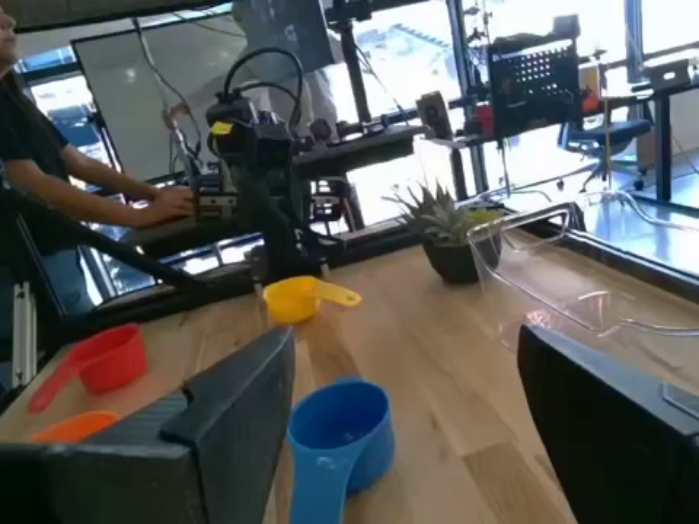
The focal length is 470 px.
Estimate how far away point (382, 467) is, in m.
0.32
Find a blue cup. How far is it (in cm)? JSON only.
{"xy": [340, 431], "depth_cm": 36.6}
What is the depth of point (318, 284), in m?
0.59
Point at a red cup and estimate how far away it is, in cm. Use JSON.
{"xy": [107, 357], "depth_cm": 52.8}
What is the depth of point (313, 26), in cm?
115.7
